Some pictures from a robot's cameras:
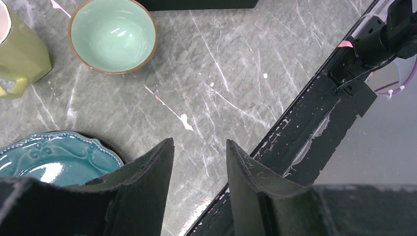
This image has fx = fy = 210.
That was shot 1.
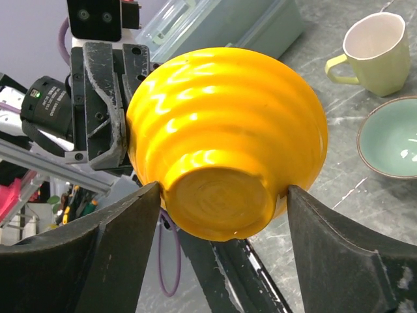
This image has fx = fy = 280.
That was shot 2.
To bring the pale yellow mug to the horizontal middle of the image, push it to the left.
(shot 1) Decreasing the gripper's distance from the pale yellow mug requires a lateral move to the left.
